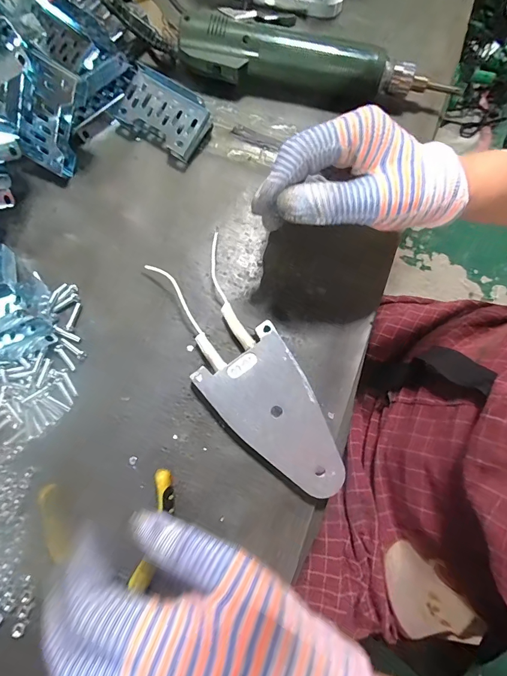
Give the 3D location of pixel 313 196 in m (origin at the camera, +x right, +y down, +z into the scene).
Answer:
(0.035, -0.083, 0.220)

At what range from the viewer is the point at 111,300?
303mm

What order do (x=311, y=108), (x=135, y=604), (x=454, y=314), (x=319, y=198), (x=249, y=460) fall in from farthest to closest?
1. (x=454, y=314)
2. (x=311, y=108)
3. (x=249, y=460)
4. (x=319, y=198)
5. (x=135, y=604)

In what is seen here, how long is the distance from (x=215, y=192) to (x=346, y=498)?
32.0cm

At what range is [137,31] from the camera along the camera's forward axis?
33.3 centimetres

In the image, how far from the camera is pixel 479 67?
3.907 feet

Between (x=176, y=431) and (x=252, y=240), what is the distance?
0.166m

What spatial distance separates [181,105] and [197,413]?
0.852ft

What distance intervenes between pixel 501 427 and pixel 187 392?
0.716 feet

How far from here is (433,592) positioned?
0.342 meters

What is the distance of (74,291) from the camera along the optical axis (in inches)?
11.84

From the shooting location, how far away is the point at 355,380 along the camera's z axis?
0.983 feet

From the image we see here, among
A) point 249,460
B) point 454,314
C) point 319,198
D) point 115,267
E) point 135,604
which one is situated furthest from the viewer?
point 454,314

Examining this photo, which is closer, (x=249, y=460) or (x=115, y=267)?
(x=249, y=460)

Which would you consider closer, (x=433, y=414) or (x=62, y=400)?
(x=62, y=400)

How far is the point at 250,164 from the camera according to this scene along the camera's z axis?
335 millimetres

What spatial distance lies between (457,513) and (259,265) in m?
0.255

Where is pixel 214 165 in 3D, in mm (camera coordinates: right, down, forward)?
(-34, -154, 334)

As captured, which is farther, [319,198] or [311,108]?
[311,108]

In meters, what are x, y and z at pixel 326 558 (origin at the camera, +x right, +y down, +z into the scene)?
(0.071, 0.214, 0.364)

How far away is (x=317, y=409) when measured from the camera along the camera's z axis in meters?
0.275

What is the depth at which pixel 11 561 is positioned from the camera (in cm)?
26.0
